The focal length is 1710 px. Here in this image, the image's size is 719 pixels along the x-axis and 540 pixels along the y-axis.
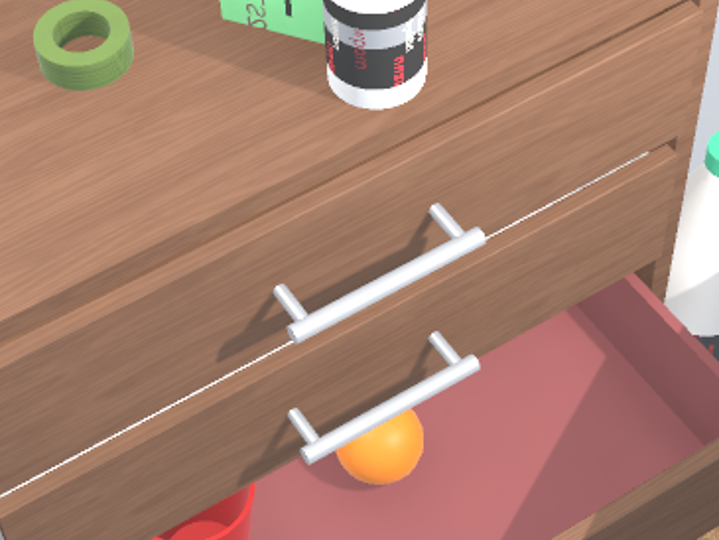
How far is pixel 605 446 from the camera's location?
1.210 meters

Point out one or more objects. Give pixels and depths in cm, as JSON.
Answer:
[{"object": "bottle", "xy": [375, 2], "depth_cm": 85.4}]

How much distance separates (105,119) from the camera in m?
0.917

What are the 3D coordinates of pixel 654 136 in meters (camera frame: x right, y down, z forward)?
(0.179, -0.081, 1.043)

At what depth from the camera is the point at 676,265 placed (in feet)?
3.939

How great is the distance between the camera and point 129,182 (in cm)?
88.9

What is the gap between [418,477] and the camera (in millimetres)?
1198

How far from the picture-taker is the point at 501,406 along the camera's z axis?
123.2 cm

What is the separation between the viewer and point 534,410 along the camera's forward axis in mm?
1229

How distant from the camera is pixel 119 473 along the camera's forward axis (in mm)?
967

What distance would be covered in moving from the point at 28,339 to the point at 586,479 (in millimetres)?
483

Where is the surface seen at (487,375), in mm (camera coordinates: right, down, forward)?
(93, 77, 1249)
